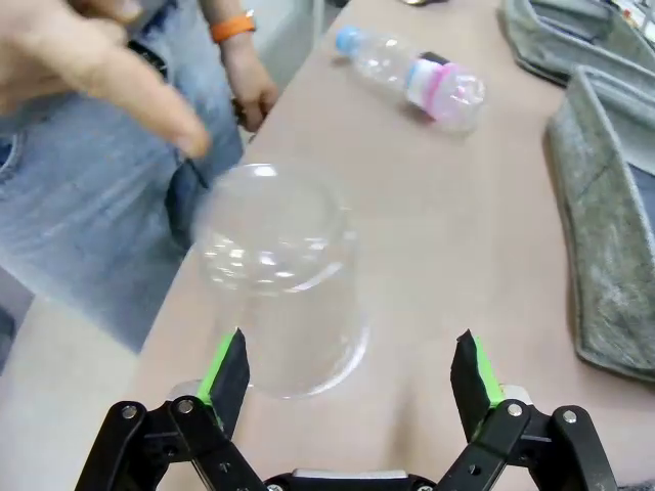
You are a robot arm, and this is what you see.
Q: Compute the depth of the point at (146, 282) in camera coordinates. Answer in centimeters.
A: Approximately 35.9 centimeters.
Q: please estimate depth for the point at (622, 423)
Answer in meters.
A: Close to 0.178 meters.
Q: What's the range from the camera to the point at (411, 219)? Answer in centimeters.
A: Approximately 26.0 centimeters.
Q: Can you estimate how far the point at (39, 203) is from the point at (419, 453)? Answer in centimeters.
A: That's roughly 29.8 centimeters.
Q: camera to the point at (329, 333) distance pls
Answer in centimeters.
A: It's 21.4 centimeters away.
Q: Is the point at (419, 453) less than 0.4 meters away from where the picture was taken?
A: Yep
